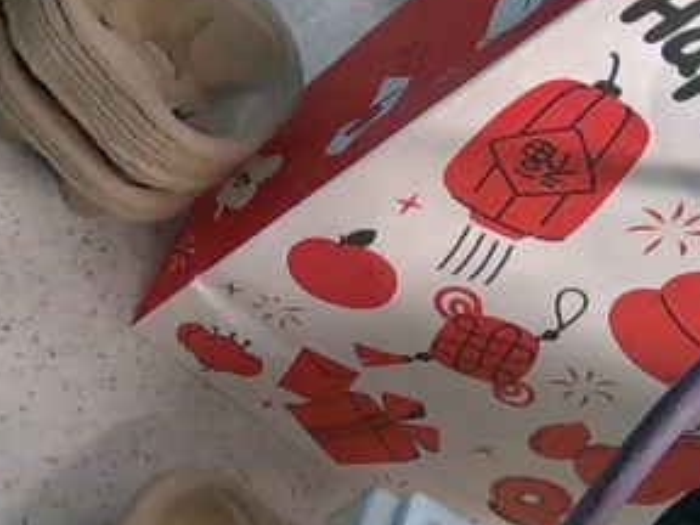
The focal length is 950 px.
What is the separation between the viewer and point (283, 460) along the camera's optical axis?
0.419 metres

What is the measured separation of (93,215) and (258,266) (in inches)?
3.58

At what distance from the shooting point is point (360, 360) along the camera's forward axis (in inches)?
14.50

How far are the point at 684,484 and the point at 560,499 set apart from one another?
50 millimetres

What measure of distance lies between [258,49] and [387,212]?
0.399ft

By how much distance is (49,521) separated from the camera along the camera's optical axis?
0.332 m

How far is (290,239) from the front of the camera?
33.0 cm

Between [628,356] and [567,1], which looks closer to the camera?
[567,1]

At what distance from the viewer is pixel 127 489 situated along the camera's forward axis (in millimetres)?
360

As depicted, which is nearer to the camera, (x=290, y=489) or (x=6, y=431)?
(x=6, y=431)

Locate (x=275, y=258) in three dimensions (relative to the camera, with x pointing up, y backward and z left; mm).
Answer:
(1, -339, 27)

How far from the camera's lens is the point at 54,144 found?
13.51 inches

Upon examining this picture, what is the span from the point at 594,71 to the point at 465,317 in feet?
0.350

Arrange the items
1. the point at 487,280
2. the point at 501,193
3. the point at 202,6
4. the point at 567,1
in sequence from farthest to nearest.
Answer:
the point at 202,6
the point at 487,280
the point at 501,193
the point at 567,1

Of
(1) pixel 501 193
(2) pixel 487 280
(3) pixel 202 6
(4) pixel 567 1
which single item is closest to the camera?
(4) pixel 567 1

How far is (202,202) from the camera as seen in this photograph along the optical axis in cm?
40.6

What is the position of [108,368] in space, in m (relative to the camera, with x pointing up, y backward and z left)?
(-0.043, -0.377, 0.099)

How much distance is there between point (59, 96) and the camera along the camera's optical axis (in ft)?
1.082

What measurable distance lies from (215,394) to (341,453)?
6.2 centimetres

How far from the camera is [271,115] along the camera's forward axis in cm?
36.8

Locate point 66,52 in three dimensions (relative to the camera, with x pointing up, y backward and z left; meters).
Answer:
(0.072, -0.321, 0.098)

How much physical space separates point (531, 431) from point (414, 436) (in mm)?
49
